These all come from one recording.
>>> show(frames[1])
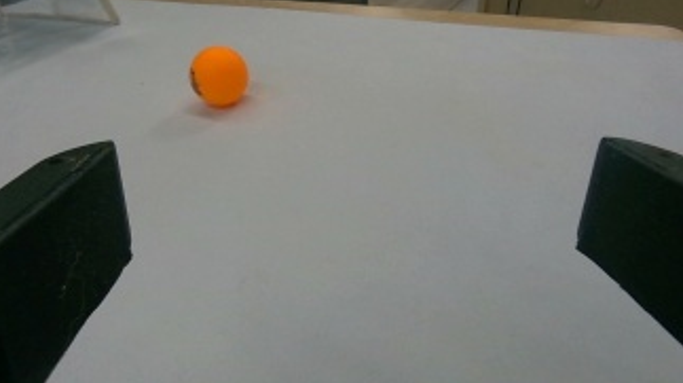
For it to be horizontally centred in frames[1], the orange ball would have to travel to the right.
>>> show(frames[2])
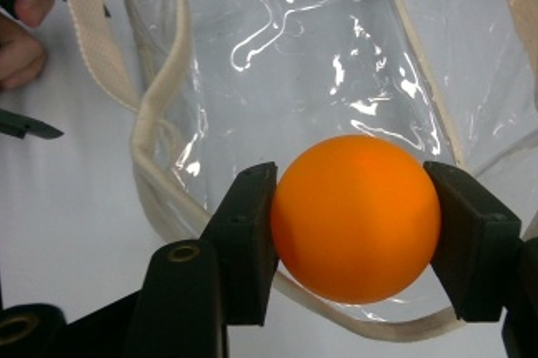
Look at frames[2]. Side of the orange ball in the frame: right.
